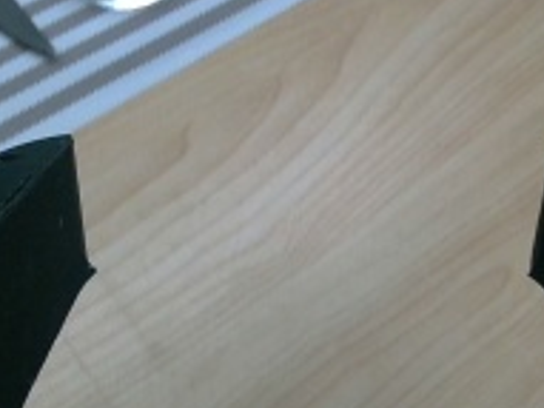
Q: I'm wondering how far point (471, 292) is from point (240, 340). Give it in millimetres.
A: 84 millimetres
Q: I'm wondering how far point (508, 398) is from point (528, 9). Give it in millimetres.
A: 195 millimetres
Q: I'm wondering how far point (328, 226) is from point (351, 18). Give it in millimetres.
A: 121 millimetres
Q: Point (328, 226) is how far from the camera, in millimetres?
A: 237 millimetres
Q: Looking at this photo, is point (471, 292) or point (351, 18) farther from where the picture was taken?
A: point (351, 18)
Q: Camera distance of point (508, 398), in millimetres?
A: 200 millimetres
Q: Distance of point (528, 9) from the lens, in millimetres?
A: 303 millimetres
